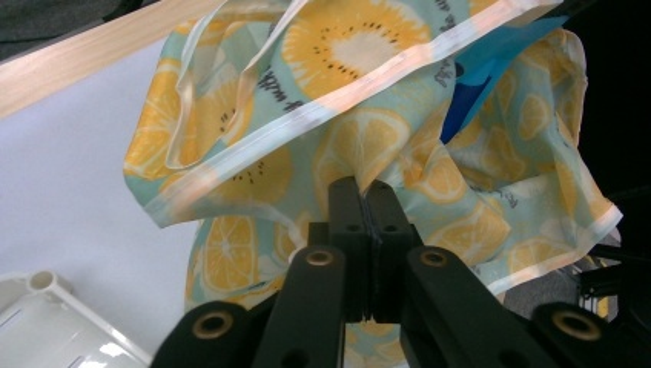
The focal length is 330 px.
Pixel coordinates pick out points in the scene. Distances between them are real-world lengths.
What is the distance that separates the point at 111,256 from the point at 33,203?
3.12 inches

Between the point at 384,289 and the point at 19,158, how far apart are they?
0.355 meters

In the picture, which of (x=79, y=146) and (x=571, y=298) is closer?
(x=79, y=146)

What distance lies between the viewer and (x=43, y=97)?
1.089 feet

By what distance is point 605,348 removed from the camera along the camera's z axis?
0.050 meters

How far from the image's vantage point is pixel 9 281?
8.77 inches

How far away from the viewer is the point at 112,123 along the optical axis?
0.330 meters

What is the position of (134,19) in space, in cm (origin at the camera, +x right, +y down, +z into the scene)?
(-24.2, -20.9, 41.7)

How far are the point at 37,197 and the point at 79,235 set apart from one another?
5.0 centimetres

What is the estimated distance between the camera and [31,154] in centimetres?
29.4

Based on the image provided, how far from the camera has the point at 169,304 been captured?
0.276 meters

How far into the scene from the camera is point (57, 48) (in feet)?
1.203

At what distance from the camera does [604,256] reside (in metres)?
1.299

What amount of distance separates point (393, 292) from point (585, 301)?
5.714 feet

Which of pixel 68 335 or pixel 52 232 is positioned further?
pixel 52 232

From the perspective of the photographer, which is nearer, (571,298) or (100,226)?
(100,226)

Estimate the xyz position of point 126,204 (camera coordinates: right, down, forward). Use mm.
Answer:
(-181, 19, 301)
